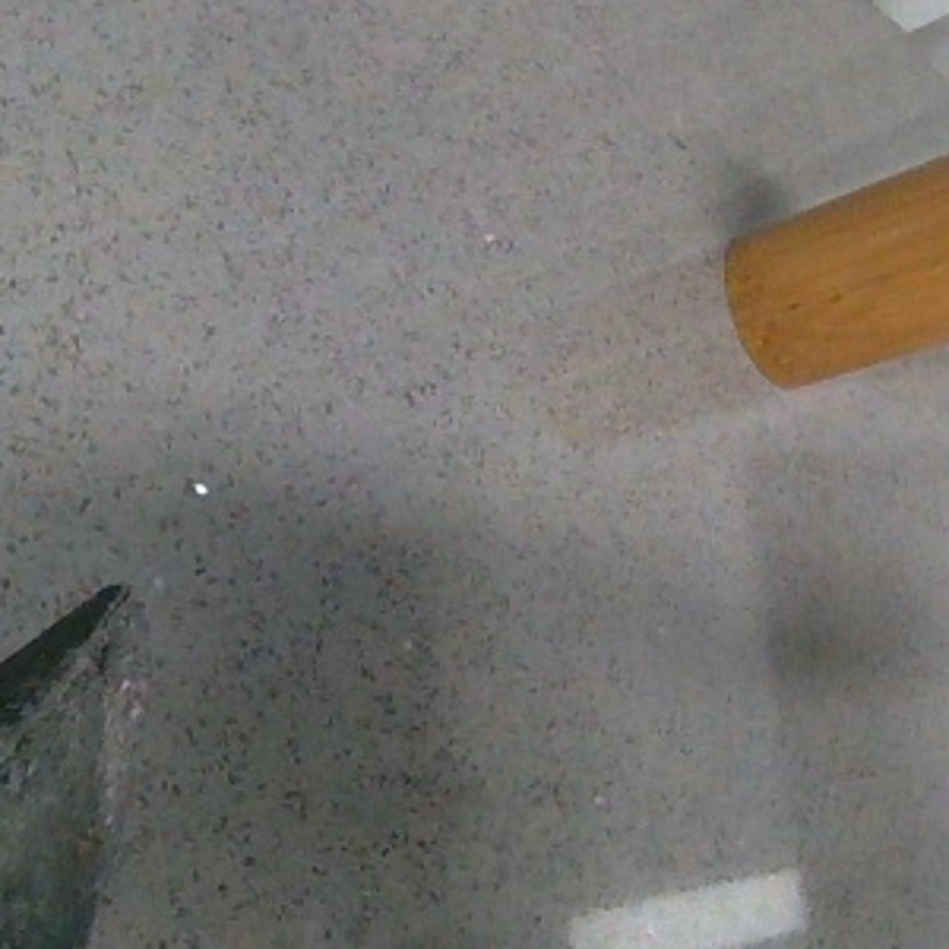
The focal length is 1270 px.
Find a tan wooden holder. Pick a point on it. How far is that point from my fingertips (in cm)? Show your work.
Where the fingertips would meet: pixel (672, 633), depth ≈ 10.2 cm
Tan wooden holder: pixel (903, 267), depth ≈ 53.3 cm
Ahead = object depth - fingertip depth = 53.3 - 10.2 = 43.1 cm
Right of the fingertips ≈ 14.1 cm
Down from the fingertips ≈ -7.6 cm
Total distance = √(ahead² + right² + down²) = √(43.1² + 14.1² + (-7.6)²) = 46.0 cm
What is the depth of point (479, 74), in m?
0.483
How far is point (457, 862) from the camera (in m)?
0.363
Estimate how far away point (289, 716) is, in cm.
33.1
